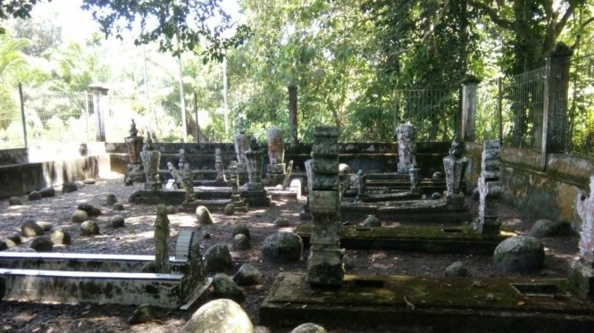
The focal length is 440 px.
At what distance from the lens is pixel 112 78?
3211 cm

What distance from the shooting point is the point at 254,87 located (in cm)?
2300

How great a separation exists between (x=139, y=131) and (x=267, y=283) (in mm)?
16060

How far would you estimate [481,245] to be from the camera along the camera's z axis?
613 centimetres

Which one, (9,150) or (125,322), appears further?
(9,150)

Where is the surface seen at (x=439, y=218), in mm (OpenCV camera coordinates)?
(2615, 954, 8046)

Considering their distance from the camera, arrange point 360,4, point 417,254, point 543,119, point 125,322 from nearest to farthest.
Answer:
point 125,322 → point 417,254 → point 543,119 → point 360,4

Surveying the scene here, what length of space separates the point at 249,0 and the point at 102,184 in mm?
9429

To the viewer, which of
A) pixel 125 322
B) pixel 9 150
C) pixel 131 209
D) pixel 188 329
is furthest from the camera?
pixel 9 150

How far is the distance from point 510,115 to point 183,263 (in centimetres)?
880

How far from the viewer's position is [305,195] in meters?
11.5

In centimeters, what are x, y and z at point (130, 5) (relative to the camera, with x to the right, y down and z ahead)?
(-276, -267, 721)

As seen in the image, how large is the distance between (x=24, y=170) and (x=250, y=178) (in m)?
6.17

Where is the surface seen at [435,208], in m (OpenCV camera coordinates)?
(2.56, 0.78, 8.09)

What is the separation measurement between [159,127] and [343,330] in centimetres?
2295

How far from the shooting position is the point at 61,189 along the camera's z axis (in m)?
12.3

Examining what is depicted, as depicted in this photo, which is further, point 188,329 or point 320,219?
point 320,219

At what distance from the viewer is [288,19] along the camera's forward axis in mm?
14719

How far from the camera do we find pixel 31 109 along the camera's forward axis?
13.9m

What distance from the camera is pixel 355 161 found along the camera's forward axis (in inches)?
534

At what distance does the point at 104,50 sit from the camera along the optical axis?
120ft

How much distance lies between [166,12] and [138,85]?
25.3 metres

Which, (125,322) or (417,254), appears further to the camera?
(417,254)
